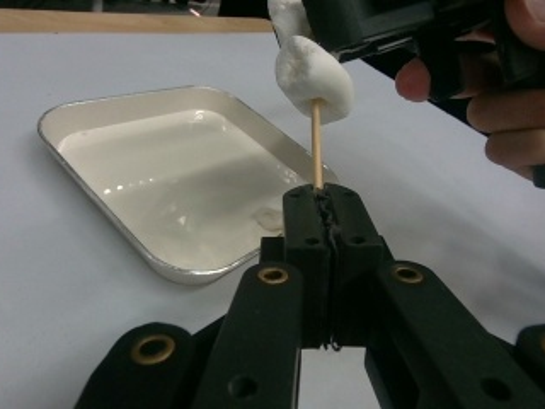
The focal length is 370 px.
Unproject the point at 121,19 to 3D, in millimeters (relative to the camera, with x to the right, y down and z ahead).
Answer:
(-178, -218, 439)

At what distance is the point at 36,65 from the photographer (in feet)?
0.94

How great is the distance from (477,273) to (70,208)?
27.0 cm

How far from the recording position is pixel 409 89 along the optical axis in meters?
0.18

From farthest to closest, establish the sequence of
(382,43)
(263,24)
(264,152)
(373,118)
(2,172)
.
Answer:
1. (263,24)
2. (373,118)
3. (264,152)
4. (2,172)
5. (382,43)

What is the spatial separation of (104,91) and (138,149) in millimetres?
77

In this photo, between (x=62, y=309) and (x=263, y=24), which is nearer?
(x=62, y=309)

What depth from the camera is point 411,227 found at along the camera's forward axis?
0.925ft

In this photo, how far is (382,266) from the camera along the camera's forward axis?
0.253 feet

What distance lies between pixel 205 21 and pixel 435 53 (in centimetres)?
43.0

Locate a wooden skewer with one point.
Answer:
[317,145]

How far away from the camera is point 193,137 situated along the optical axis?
0.28 metres

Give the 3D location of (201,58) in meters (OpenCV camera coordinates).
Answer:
(-0.073, -0.152, 0.387)

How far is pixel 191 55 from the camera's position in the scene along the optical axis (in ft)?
1.26

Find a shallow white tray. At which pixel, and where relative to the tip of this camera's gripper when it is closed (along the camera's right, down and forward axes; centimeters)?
(135, 94), offset (-10.9, -8.5, 14.9)

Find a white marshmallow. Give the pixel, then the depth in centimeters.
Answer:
(312, 72), 11.7 centimeters

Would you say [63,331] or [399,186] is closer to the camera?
[63,331]

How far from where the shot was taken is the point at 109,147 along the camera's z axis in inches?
9.43

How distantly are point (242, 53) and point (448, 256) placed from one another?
1.027 feet

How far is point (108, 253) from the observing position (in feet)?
0.61
